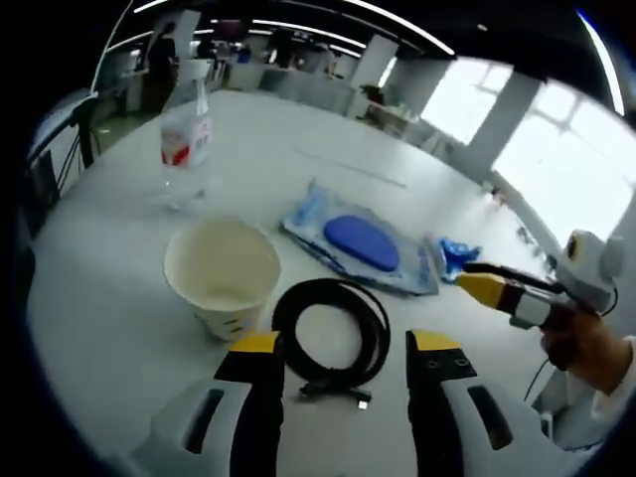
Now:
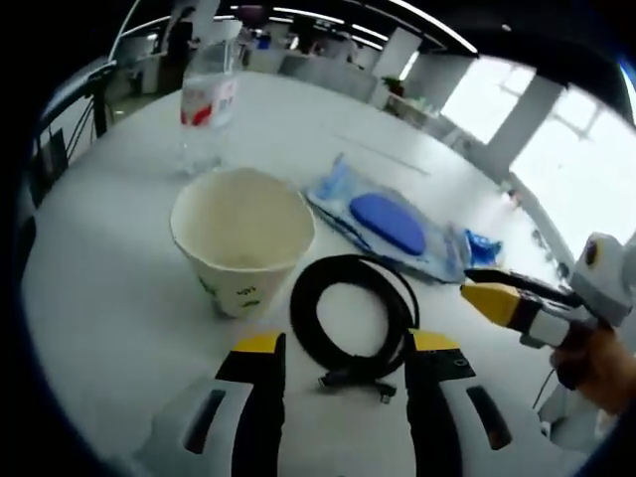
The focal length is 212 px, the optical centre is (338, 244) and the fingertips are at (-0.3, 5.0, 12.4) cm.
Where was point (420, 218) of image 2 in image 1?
[394, 233]
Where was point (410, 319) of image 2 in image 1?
[384, 332]
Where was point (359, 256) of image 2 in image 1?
[332, 279]
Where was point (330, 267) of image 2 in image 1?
[306, 291]
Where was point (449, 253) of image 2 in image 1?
[423, 266]
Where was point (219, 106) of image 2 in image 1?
[195, 146]
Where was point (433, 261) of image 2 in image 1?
[407, 275]
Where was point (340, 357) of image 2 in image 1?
[317, 370]
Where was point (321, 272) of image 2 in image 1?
[298, 295]
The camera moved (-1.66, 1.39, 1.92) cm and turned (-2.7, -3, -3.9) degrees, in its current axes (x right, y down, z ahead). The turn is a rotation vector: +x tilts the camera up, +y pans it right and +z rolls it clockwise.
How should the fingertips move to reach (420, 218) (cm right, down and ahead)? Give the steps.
Match in image 1: (394, 233)
Lens distortion: too large to triangulate
Depth by eye ~ 28.9 cm
Right of the camera ~ 12.0 cm
Down from the camera ~ -3.8 cm
From the fingertips = (right, down, depth) - fingertips = (12.0, -3.8, 28.9) - (-0.3, 5.0, 12.4) = (12.3, -8.8, 16.5) cm
Would the fingertips close on that exact spot? no
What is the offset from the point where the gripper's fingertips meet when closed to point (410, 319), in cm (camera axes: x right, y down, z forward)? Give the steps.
Match in image 1: (384, 332)
Lens distortion: too large to triangulate
Depth by eye ~ 17.7 cm
Right of the camera ~ 6.6 cm
Down from the camera ~ 6.9 cm
From the fingertips = (right, down, depth) - fingertips = (6.6, 6.9, 17.7) - (-0.3, 5.0, 12.4) = (6.9, 1.9, 5.3) cm
Would the fingertips close on that exact spot? no
